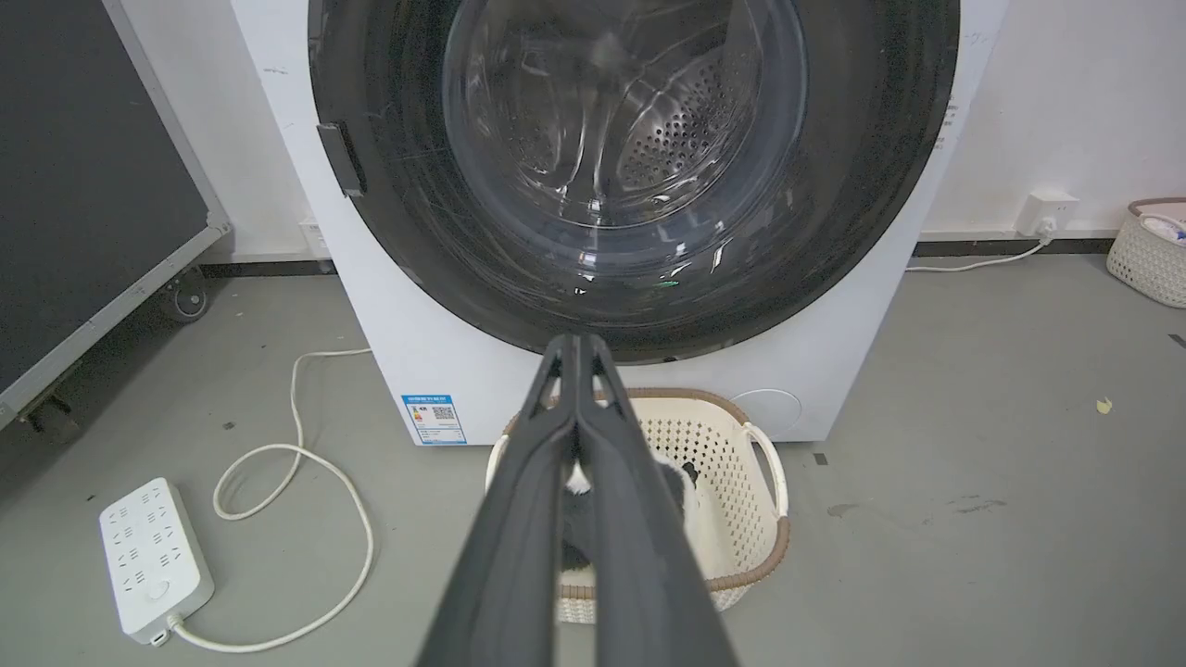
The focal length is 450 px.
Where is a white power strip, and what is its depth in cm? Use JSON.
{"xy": [152, 556], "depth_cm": 56.7}
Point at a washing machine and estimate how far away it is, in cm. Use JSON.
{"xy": [388, 307], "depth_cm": 50.8}
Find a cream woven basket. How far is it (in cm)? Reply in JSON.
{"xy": [734, 504], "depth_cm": 53.2}
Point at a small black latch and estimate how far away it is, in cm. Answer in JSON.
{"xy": [339, 157], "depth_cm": 36.2}
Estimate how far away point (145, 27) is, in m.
0.796
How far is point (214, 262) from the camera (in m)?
1.124
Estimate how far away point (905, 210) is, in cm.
41.8
